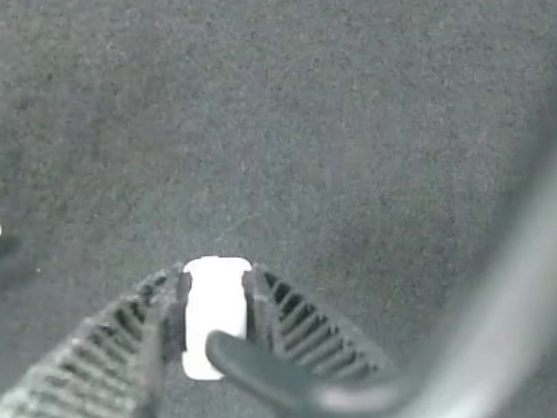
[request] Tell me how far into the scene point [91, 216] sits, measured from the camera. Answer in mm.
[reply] 193mm
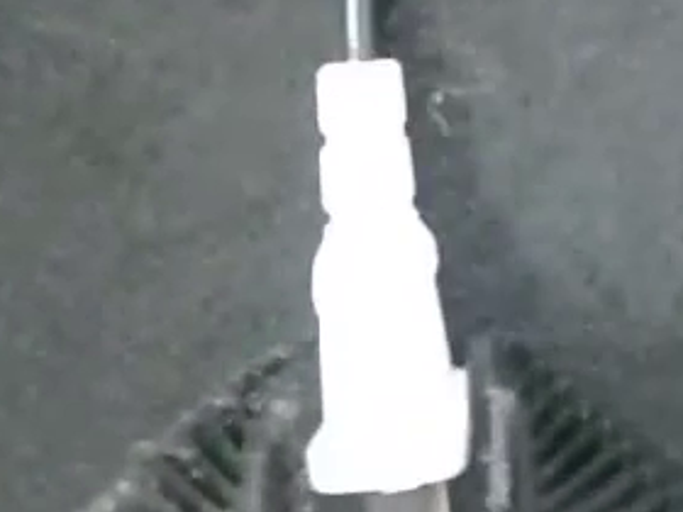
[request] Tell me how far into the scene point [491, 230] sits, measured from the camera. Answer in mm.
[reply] 114mm
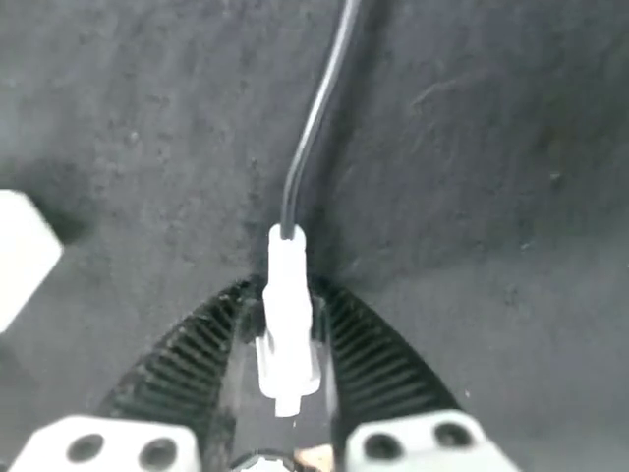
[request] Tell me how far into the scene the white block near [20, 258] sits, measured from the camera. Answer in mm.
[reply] 100mm
